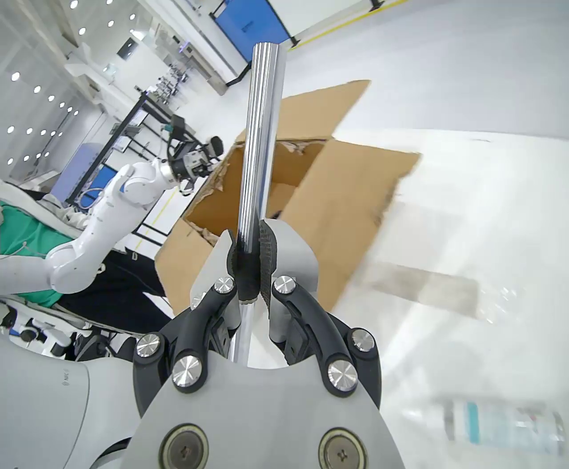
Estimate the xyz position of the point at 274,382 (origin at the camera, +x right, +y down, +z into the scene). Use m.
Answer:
(0.000, 0.042, 0.057)

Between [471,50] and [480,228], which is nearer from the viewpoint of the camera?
[480,228]

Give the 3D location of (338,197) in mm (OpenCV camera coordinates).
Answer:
(77, -35, 259)

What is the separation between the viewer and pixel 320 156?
300 millimetres

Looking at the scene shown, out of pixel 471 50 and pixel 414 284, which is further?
pixel 471 50

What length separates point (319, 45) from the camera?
2.75 m

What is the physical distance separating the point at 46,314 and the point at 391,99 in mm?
2073

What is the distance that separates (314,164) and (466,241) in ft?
0.77

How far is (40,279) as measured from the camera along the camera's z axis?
509 millimetres

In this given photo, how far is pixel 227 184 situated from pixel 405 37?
223.1 centimetres

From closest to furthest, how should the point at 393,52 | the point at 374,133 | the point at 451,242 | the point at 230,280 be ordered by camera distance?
the point at 230,280 → the point at 451,242 → the point at 374,133 → the point at 393,52

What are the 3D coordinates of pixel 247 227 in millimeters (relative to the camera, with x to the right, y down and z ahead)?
(-16, 1, 121)

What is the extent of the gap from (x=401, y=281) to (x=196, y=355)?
0.32 m

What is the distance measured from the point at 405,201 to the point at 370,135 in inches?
8.02

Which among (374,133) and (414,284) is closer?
(414,284)

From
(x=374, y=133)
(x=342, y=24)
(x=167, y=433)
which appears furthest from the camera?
(x=342, y=24)

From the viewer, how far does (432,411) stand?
0.21 m

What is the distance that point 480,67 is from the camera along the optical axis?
106.7 centimetres

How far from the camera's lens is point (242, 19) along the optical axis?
134.87 inches

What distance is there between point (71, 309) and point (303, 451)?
98.4 centimetres

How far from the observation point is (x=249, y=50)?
13.039 feet

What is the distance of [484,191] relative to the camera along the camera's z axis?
0.933 feet

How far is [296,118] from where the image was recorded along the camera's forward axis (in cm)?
39.1
